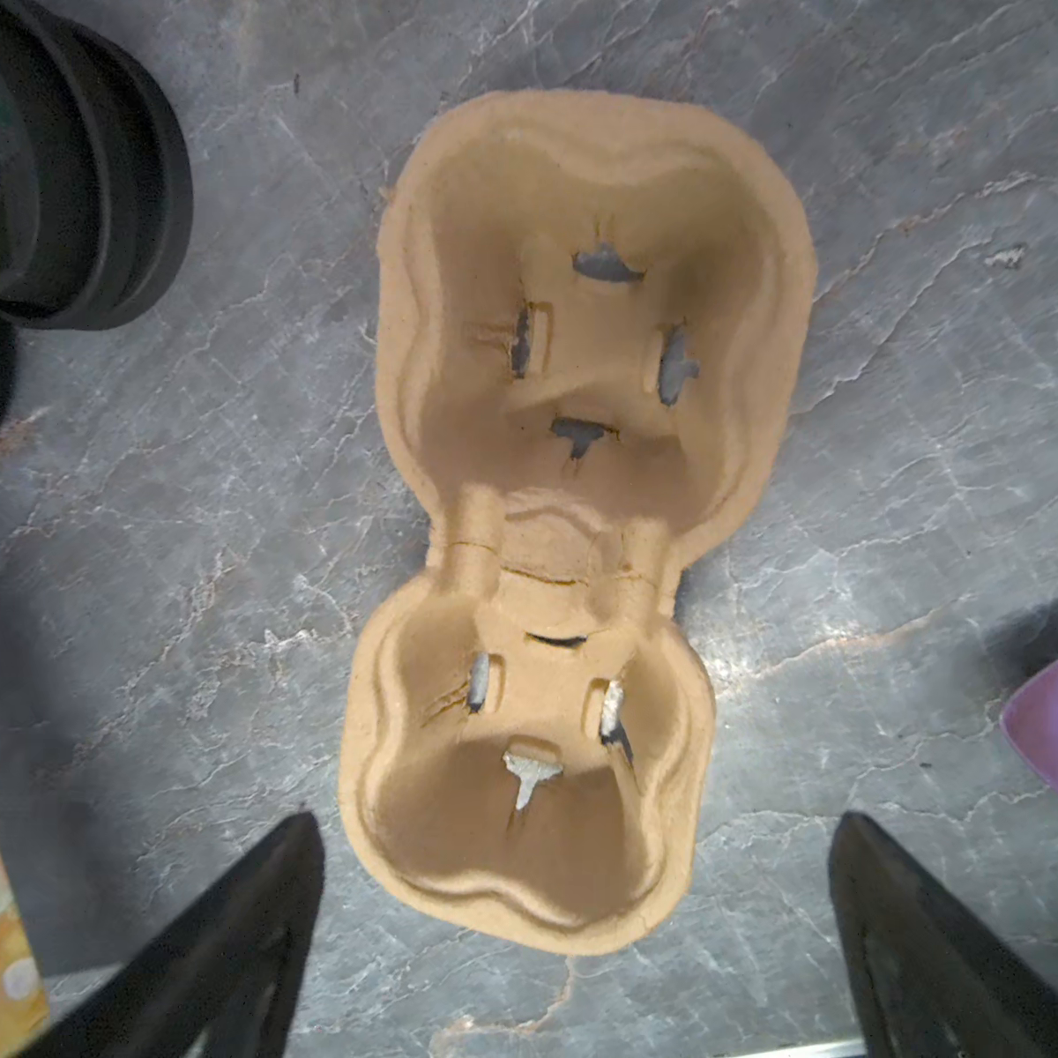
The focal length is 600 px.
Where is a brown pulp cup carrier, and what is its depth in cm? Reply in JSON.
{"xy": [589, 365], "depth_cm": 19.1}
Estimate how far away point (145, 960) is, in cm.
6.9
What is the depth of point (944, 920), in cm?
6.8
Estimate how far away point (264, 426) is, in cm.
20.9
